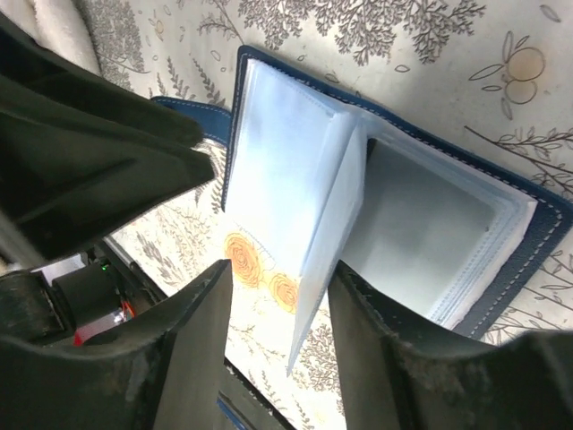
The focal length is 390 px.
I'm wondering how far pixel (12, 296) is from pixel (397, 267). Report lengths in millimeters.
372 millimeters
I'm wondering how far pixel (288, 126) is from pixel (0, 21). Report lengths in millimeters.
124 millimeters
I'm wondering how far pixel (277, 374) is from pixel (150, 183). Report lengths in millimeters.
181 millimeters
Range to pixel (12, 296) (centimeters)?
36.2 centimeters
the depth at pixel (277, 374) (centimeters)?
27.8 centimeters
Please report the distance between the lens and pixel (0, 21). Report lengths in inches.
6.0 inches
